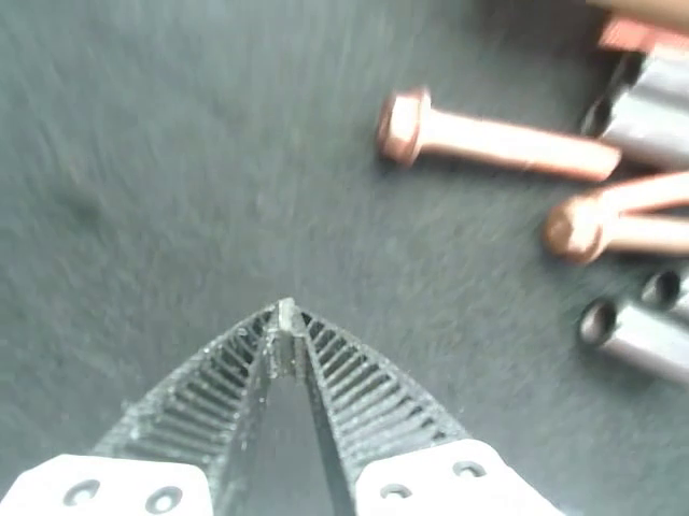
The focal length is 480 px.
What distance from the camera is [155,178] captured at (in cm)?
16.4

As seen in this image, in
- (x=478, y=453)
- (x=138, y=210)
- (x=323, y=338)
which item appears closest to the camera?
(x=478, y=453)

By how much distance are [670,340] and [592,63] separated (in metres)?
0.10

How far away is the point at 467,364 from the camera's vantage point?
6.12 inches

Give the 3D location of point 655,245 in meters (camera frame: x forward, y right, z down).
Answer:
(0.161, 0.102, -0.003)

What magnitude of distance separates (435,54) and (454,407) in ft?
0.41

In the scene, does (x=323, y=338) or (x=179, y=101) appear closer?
(x=323, y=338)

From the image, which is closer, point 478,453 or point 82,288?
point 478,453

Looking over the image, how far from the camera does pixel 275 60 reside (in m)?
0.17

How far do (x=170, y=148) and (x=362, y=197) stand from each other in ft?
0.22

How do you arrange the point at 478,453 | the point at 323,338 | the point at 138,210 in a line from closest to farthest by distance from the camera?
the point at 478,453 → the point at 323,338 → the point at 138,210

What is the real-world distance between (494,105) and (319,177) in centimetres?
6.9

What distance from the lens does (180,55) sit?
0.566 ft

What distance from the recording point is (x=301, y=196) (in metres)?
0.17

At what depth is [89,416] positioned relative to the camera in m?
0.15

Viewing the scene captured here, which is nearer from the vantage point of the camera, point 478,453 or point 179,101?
point 478,453

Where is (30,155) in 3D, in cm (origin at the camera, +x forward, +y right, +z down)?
(16.2, -10.4, -3.3)

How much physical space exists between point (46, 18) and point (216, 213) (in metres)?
0.10

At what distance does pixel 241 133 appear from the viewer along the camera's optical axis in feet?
0.55

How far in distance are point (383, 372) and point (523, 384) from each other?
0.07 m

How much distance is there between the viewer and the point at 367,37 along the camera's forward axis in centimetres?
17.7

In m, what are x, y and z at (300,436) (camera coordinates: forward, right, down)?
(0.144, -0.013, 0.054)

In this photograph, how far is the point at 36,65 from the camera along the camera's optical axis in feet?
0.56
